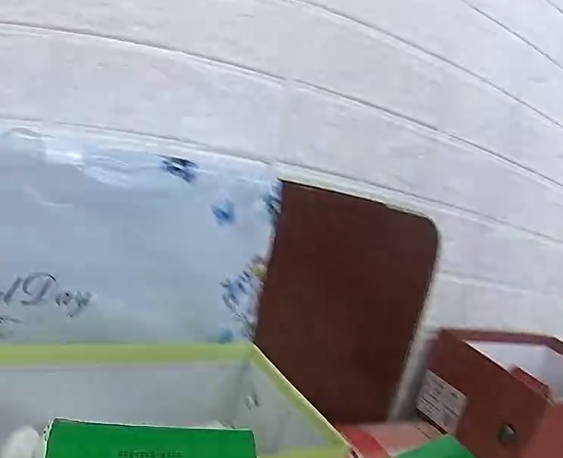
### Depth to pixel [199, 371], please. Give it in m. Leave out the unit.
0.481

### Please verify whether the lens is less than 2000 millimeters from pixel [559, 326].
Yes

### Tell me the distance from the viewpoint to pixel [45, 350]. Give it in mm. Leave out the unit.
401

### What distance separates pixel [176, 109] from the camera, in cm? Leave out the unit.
45.5

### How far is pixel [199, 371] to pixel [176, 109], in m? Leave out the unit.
0.227

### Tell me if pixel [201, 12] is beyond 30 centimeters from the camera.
Yes

